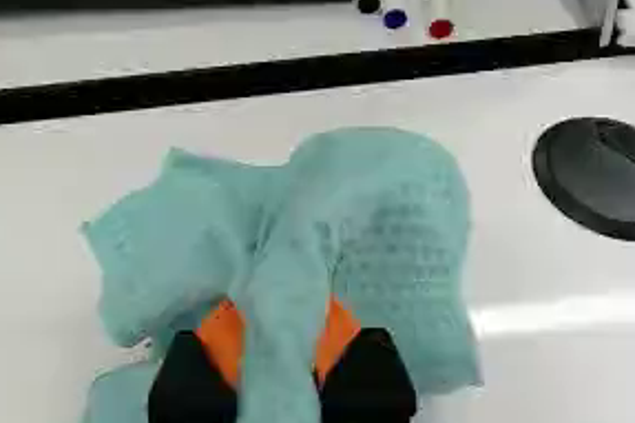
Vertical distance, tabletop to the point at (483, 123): 0 mm
